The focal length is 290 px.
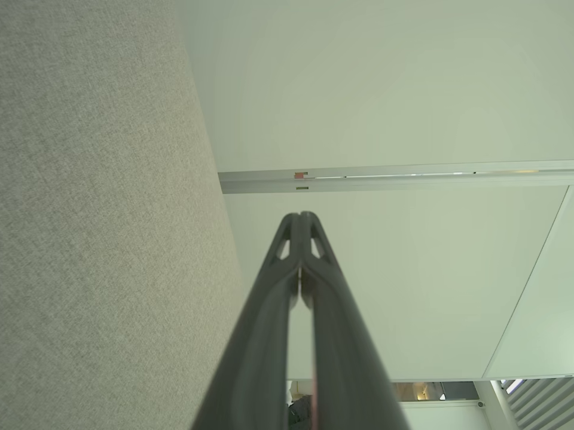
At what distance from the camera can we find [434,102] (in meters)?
0.62

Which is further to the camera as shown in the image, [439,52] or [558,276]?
[558,276]

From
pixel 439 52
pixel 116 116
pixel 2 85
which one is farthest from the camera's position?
pixel 439 52

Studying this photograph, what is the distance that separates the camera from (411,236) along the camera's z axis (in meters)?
0.82

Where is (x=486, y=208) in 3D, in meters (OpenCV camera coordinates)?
(0.523, -0.017, 0.748)

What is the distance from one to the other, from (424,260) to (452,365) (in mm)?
564

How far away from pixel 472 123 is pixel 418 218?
26.9cm

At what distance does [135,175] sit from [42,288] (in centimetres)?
11.1

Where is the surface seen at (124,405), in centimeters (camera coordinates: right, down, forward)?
(-13.1, 15.4, 23.3)

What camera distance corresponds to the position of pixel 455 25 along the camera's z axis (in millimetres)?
542

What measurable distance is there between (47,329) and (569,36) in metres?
0.88

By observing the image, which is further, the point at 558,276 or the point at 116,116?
the point at 558,276

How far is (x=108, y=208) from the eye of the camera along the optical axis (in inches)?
8.38

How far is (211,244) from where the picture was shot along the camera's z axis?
0.42 meters

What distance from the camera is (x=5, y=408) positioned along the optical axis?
0.477 ft

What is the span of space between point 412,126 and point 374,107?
0.319 feet

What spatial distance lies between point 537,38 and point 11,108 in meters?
0.80

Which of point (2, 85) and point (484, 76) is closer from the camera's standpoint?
point (2, 85)

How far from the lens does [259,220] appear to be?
835mm

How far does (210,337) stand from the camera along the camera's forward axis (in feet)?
1.33

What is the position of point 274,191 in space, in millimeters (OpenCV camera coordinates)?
(-33, -64, 780)

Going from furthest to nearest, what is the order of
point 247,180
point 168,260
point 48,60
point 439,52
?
point 247,180
point 439,52
point 168,260
point 48,60

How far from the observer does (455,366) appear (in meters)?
1.11
